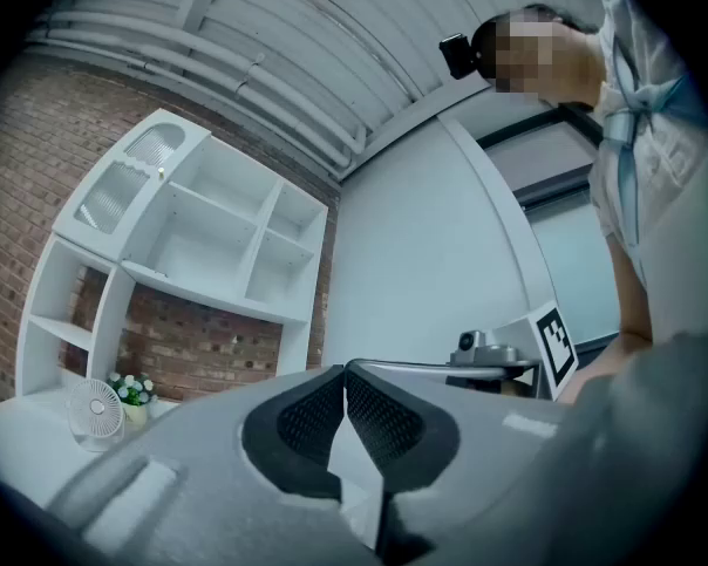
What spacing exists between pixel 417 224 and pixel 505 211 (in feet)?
1.414

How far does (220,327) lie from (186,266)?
0.317 m

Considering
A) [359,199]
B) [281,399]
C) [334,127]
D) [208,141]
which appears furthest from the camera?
[359,199]

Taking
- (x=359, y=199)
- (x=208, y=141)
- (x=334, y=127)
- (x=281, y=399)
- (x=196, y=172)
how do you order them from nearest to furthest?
(x=281, y=399), (x=208, y=141), (x=196, y=172), (x=334, y=127), (x=359, y=199)

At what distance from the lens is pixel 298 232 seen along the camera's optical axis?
1.066 metres

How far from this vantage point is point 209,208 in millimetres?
526

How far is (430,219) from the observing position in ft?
2.791

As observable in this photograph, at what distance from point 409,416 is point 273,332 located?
975mm

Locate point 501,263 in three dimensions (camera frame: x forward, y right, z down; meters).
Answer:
(0.570, 0.565, -0.074)

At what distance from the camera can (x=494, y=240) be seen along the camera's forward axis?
0.606 m

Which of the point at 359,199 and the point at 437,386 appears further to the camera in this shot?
the point at 359,199

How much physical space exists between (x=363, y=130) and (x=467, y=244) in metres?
1.381

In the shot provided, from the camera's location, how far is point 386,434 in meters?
0.066

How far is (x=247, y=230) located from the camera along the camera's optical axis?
0.661 metres

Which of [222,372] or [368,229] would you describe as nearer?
[222,372]

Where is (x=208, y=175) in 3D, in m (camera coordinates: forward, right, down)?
(0.669, -0.756, -0.561)

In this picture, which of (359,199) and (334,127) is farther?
(359,199)

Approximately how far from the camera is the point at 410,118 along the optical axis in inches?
41.75

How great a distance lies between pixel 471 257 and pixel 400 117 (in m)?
1.352

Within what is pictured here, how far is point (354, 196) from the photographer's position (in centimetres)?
143.9

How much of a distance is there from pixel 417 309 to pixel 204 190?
3.931 ft

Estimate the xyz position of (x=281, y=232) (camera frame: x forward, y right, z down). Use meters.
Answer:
(0.983, -0.427, -0.300)

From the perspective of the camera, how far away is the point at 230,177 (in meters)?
0.711
